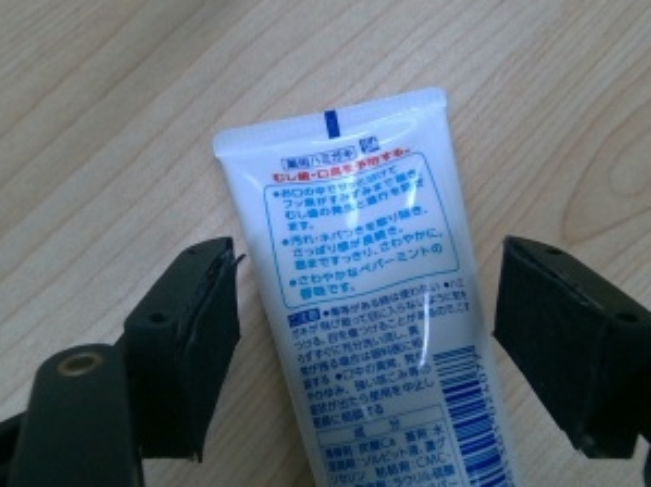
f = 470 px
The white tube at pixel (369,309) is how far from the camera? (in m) Roughly 0.105 meters
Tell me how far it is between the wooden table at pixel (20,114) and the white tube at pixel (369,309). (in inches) Roughly 4.3 inches
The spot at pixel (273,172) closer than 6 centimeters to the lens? No
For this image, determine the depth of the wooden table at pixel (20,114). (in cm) Roughly 12.9 centimeters
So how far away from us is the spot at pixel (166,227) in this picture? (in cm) Roughly 12.7 centimeters
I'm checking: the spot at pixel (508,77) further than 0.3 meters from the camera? No
